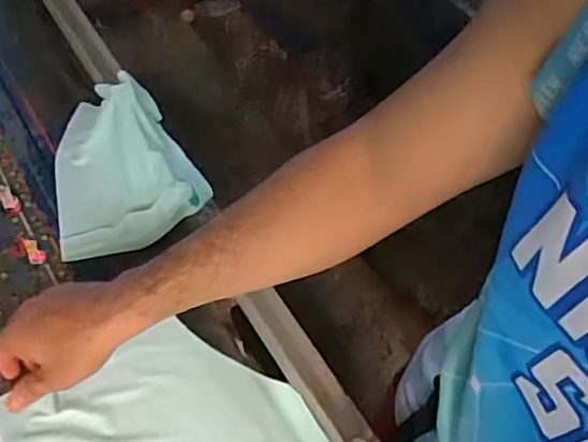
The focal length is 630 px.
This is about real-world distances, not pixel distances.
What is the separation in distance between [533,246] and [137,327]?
31.4 cm

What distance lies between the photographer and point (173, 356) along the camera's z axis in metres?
0.604

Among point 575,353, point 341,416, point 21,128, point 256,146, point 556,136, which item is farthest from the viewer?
point 256,146

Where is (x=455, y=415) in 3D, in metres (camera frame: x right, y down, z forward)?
(0.118, 0.143, 0.458)

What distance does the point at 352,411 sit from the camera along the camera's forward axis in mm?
573

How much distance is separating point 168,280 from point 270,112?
1.366 m

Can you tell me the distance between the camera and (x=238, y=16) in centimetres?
205.7

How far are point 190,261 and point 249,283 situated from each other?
0.052 meters

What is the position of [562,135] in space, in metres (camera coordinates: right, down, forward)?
(0.120, -0.038, 0.279)

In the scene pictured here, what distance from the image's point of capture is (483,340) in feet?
1.308

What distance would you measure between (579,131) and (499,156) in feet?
0.390

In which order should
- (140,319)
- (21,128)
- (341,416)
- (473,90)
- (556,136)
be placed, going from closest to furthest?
(556,136) < (473,90) < (140,319) < (341,416) < (21,128)

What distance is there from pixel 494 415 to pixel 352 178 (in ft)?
0.595

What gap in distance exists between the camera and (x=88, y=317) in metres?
0.498

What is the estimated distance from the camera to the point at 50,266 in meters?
0.655

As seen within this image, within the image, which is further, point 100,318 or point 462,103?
point 100,318

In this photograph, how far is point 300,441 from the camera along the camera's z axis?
0.578 meters

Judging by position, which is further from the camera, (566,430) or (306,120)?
(306,120)

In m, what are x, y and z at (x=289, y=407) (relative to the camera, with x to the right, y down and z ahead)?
(-0.005, 0.178, 0.598)

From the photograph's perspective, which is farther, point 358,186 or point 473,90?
point 358,186

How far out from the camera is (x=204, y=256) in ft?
1.582

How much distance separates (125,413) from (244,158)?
1246mm

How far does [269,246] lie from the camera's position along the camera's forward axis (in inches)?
18.79
